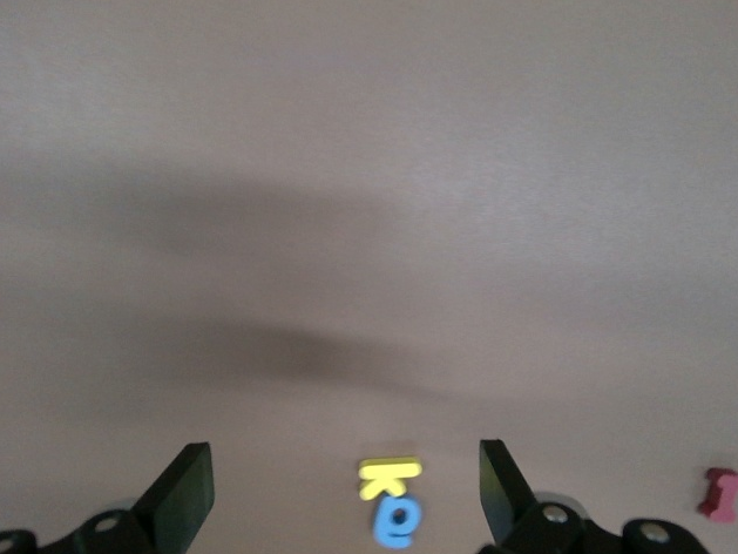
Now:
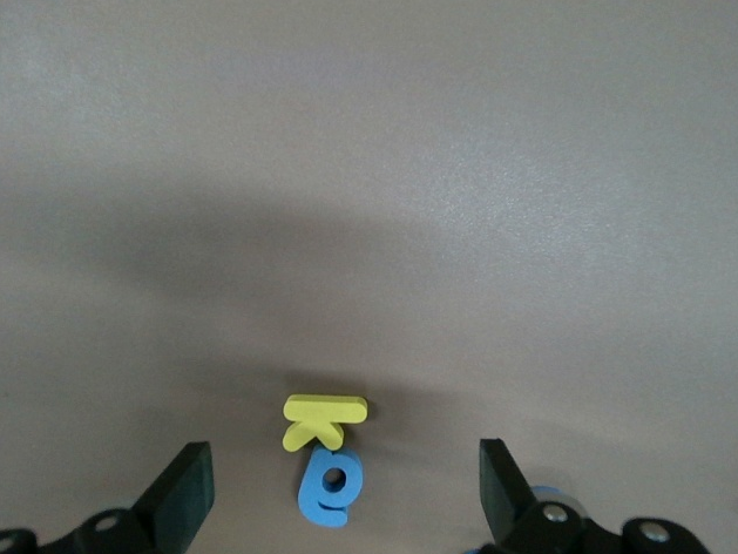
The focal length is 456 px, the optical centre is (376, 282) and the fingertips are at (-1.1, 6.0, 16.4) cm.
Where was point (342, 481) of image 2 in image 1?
[405, 517]
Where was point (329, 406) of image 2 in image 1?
[393, 467]
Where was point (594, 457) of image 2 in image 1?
[590, 475]
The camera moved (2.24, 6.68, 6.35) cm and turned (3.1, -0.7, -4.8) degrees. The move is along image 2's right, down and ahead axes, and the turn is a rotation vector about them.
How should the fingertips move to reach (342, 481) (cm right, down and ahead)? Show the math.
Match in image 1: (405, 517)
Lens distortion: small
Without the rotation = (405, 517) rotated by (-3.1, 0.7, 4.8) degrees = (390, 551)
Shift in y = 551 - 481 = 70 px
Pixels from centre = 551 - 282 = 269 px
Depth = (focal length · move down - pixels from centre · move ahead) / shift = (456 · 6.68 - 269 · 6.35) / 70 = (3046.08 - 1708.15) / 70 = 1337.93 / 70 = 19.1 cm
Right of the camera = (x - centre x) · depth / focal length = (342 - 376) · 19.1 / 456 = -1.4 cm
Down from the camera = (y - centre y) · depth / focal length = (481 - 282) · 19.1 / 456 = 8.3 cm
Offset = (right, down, depth) - fingertips = (-1.4, 8.3, 19.1) - (-1.1, 6.0, 16.4) = (-0.3, 2.3, 2.7) cm
Between the fingers? no
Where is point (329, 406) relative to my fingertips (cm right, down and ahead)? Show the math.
Match in image 1: (393, 467)
Lens distortion: small
Without the rotation = (393, 467) rotated by (-3.1, 0.7, 4.8) degrees = (382, 497)
Shift in y = 497 - 406 = 91 px
Pixels from centre = 497 - 282 = 215 px
Depth = (focal length · move down - pixels from centre · move ahead) / shift = (456 · 6.68 - 215 · 6.35) / 91 = (3046.08 - 1365.25) / 91 = 1680.83 / 91 = 18.5 cm
Right of the camera = (x - centre x) · depth / focal length = (329 - 376) · 18.5 / 456 = -1.9 cm
Down from the camera = (y - centre y) · depth / focal length = (406 - 282) · 18.5 / 456 = 5.0 cm
Offset = (right, down, depth) - fingertips = (-1.9, 5.0, 18.5) - (-1.1, 6.0, 16.4) = (-0.8, -1.0, 2.1) cm
Between the fingers? no
